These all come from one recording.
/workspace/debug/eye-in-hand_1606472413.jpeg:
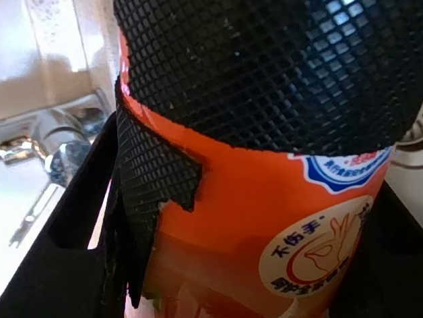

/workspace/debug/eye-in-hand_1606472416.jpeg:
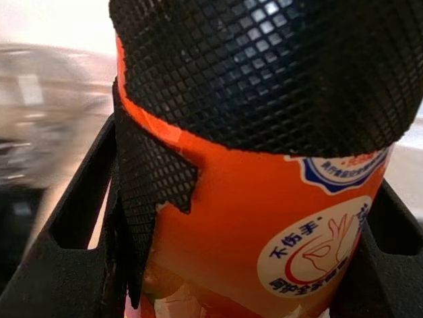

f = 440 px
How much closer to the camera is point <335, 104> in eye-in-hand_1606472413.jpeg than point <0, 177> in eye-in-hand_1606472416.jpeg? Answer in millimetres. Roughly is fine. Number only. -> 405
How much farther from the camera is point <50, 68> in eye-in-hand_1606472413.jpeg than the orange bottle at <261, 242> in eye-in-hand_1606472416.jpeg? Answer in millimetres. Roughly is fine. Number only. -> 354
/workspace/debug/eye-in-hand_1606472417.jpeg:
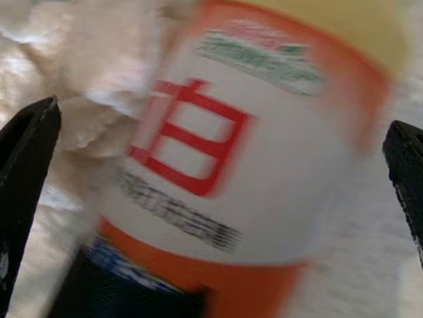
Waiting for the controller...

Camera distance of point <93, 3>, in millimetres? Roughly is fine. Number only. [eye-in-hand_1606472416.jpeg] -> 431
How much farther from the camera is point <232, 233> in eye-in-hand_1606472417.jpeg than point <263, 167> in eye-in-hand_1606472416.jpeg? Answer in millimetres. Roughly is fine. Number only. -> 21
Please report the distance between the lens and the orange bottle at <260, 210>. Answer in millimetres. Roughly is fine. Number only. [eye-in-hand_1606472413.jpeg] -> 74
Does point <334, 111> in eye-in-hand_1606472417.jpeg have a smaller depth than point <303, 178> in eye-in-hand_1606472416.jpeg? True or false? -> False.
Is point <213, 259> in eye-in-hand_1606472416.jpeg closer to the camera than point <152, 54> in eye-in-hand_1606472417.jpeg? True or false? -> True.
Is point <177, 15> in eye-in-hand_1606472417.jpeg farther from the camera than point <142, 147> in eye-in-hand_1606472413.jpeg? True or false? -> True.
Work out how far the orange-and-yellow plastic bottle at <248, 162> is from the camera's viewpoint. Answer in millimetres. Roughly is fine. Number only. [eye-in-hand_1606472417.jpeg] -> 90
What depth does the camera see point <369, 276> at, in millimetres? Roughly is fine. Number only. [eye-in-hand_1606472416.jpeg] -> 87
